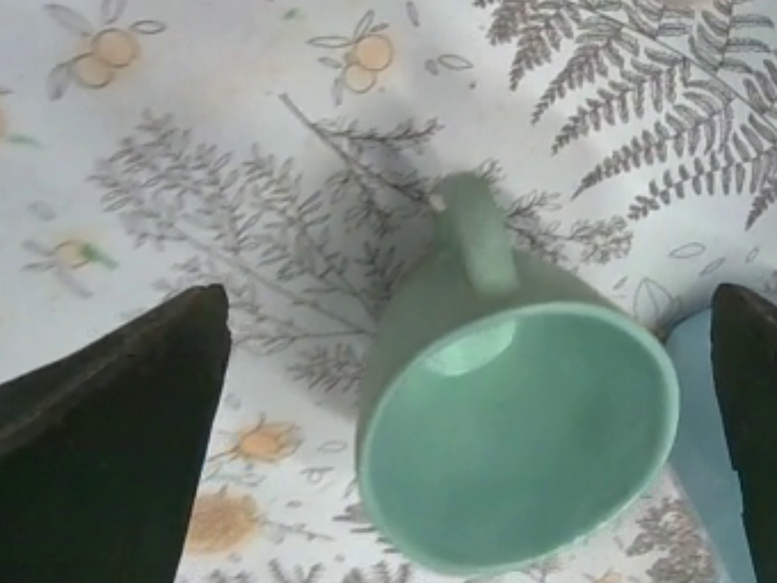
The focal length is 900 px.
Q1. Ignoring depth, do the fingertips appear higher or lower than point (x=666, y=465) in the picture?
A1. higher

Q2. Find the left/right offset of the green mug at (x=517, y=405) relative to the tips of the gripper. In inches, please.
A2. right by 0.6 in

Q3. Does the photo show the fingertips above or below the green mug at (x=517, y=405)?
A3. above

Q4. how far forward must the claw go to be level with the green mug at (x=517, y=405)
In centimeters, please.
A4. ~4.7 cm

